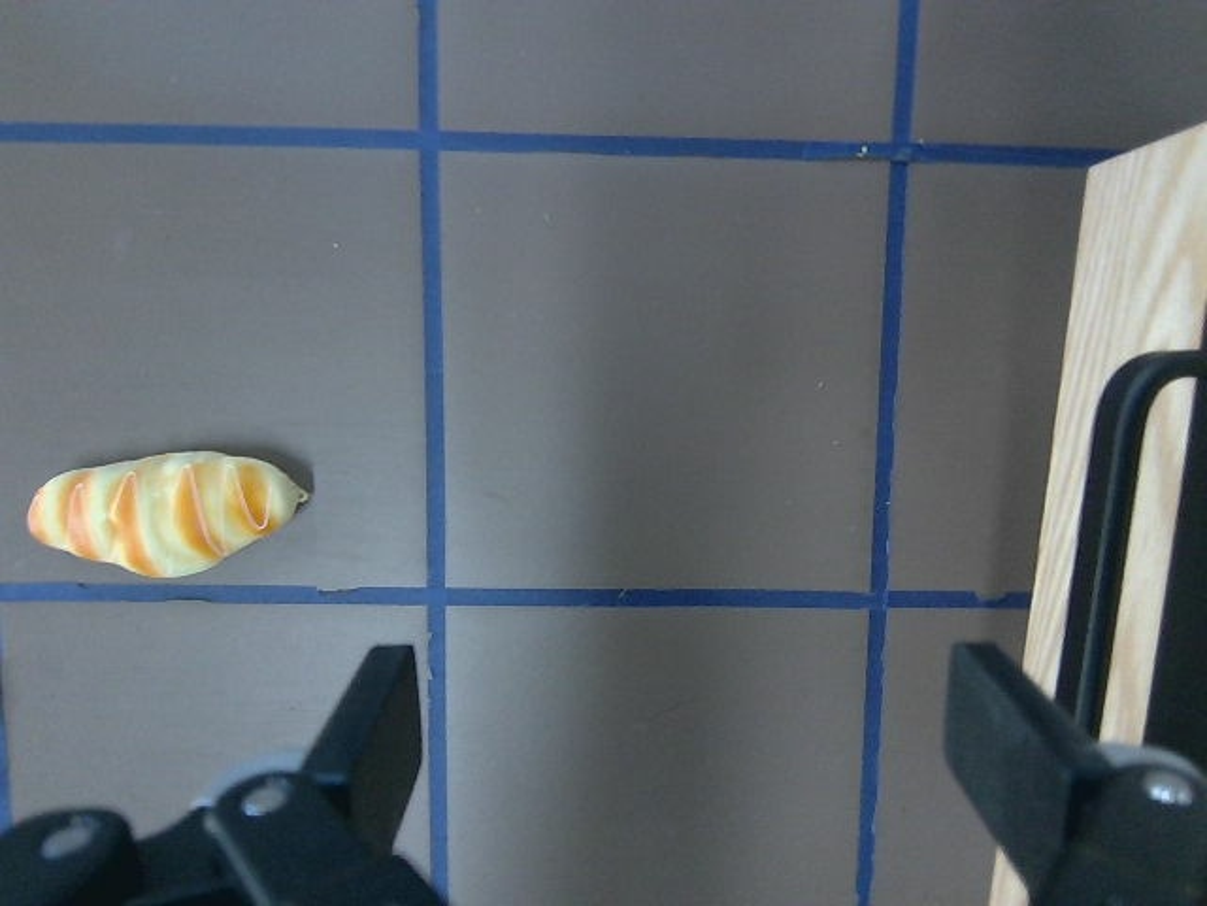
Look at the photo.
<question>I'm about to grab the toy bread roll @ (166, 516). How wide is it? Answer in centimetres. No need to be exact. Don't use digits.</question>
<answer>Six centimetres.</answer>
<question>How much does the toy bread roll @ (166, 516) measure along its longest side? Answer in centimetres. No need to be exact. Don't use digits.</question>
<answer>Thirteen centimetres.</answer>
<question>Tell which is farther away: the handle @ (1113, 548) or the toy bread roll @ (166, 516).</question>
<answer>The toy bread roll.</answer>
